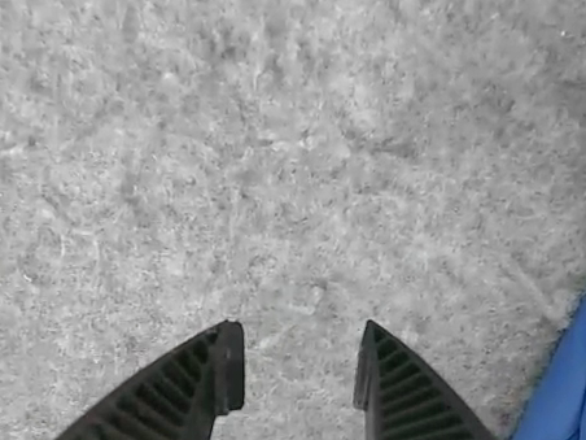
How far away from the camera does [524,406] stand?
240mm

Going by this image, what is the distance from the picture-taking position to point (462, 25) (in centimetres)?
18.6

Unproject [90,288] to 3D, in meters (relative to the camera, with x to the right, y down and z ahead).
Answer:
(-0.076, 0.026, 0.217)

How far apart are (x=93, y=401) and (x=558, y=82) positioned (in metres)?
0.210

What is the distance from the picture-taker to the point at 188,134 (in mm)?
197

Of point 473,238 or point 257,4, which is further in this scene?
point 473,238

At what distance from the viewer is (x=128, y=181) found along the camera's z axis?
203 millimetres

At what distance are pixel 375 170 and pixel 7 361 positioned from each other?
161mm

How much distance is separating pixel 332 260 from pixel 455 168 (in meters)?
0.054

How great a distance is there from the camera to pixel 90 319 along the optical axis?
0.730 ft

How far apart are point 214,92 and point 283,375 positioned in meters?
0.114

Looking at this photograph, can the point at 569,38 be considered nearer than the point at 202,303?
Yes

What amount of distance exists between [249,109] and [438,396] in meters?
0.120

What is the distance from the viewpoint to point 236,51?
0.188 m

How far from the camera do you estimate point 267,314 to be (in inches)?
8.76

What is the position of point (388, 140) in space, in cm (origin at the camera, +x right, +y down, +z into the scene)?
(3.2, -2.7, 19.9)

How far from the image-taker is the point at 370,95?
0.193 m

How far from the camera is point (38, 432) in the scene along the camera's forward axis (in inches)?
9.51

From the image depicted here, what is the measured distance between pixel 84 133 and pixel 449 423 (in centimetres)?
15.1

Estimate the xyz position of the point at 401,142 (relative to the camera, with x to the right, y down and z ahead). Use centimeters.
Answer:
(3.7, -2.6, 19.9)
